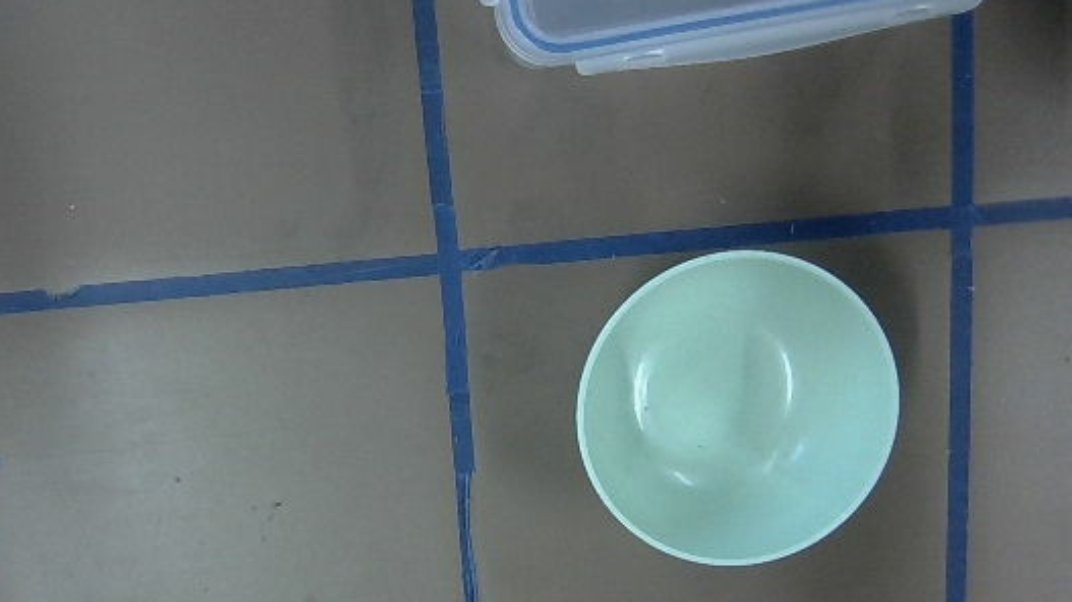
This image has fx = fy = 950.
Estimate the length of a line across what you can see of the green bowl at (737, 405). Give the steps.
Physical span ≈ 13.6 cm
Edge pixels: (622, 524), (854, 293)
Span in pixels = √((854 − 622)² + (524 − 293)²) = 327 px
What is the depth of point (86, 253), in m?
0.45
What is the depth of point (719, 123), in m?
0.43
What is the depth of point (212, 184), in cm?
43.9
